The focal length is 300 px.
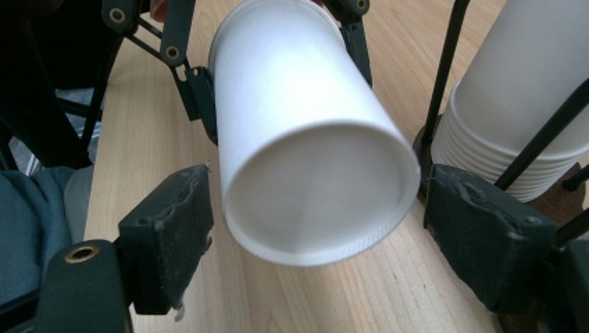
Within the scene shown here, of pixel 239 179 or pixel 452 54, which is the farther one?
pixel 452 54

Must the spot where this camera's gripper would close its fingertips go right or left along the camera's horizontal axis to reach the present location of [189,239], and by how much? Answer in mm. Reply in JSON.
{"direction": "left", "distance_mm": 36}

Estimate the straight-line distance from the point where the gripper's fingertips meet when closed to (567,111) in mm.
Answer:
100

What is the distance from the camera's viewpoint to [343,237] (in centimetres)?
10.5

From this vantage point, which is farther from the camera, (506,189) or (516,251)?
(506,189)

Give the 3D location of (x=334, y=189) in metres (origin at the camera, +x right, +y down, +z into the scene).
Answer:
(0.012, 0.007, 0.094)

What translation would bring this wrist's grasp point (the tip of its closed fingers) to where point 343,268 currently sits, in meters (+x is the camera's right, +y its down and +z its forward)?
(0.023, 0.059, 0.080)

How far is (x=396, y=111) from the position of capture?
26.6 centimetres

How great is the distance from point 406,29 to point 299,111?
0.318 m

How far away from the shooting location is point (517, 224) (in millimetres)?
61

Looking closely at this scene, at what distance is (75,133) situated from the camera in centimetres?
38.7

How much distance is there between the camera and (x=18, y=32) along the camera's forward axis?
0.963ft

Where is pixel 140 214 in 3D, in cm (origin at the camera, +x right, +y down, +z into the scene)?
(-3.4, 1.1, 6.6)

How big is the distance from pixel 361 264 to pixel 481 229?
132 mm

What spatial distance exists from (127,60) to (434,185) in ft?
1.299

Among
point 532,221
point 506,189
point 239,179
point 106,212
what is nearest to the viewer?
point 532,221

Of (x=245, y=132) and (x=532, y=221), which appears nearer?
(x=532, y=221)

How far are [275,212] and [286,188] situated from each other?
0.011 m

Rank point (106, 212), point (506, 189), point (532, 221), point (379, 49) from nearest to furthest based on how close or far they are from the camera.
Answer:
point (532, 221), point (506, 189), point (106, 212), point (379, 49)

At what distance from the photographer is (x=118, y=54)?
37.9 centimetres

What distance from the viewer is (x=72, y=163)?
0.395 metres

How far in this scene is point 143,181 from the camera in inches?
10.03

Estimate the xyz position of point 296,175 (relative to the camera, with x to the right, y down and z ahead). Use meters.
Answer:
(0.001, 0.003, 0.088)

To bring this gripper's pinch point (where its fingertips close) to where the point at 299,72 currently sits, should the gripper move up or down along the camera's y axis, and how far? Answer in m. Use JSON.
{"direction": "up", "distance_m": 0.035}

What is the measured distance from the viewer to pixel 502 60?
0.462ft

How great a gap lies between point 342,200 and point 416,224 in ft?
0.425
